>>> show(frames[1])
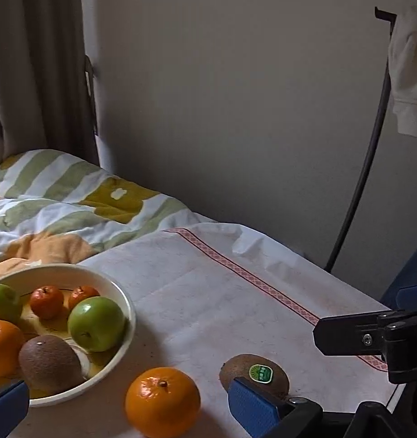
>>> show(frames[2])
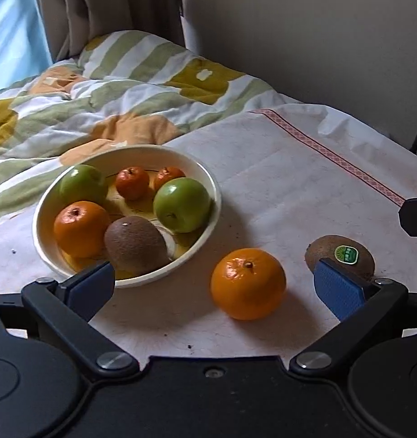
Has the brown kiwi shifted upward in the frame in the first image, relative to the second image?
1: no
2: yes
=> 1: no
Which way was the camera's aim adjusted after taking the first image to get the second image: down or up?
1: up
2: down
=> 2: down
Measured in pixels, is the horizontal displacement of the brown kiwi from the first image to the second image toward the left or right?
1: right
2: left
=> 1: right
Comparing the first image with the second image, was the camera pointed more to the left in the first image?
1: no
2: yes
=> 1: no
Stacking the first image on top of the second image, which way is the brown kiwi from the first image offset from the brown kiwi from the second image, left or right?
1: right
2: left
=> 2: left
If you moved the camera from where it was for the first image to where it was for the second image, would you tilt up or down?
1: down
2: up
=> 1: down
